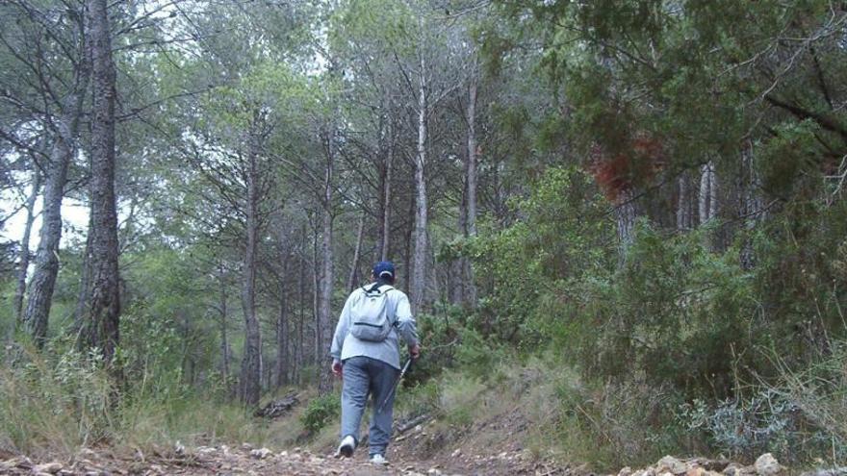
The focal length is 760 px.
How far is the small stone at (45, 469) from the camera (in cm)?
383.6
